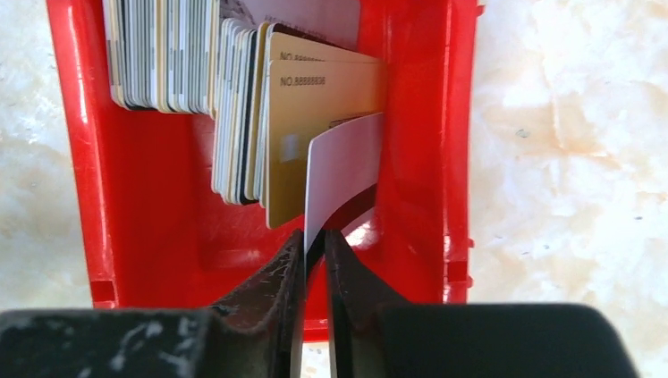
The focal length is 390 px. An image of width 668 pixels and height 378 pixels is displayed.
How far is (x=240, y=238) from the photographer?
0.197m

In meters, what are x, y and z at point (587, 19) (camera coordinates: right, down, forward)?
(0.127, -0.085, 0.192)

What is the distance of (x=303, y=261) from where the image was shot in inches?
4.69

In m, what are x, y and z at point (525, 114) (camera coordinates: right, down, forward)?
(0.099, -0.038, 0.199)

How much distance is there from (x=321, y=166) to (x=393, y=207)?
0.209 ft

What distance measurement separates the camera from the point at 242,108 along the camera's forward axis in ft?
0.380

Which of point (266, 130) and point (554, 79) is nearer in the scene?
point (266, 130)

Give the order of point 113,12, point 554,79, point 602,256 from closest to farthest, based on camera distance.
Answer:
point 113,12
point 554,79
point 602,256

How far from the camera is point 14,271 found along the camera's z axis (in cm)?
19.3

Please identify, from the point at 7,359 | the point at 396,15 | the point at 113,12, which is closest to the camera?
the point at 7,359

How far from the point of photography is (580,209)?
8.40 inches

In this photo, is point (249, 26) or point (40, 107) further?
point (40, 107)

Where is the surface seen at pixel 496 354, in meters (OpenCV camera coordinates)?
(0.013, 0.013, 0.032)

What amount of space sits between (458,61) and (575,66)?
122mm

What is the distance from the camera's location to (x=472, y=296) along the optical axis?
21.8 centimetres

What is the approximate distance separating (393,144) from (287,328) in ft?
0.382

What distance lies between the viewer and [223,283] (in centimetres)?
19.5

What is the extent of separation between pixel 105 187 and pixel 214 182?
3.1cm

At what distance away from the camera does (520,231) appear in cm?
21.3

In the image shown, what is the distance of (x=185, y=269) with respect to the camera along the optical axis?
17.6 cm

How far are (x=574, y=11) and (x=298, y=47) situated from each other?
0.156m

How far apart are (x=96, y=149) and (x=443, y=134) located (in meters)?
0.102

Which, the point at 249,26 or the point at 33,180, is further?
the point at 33,180
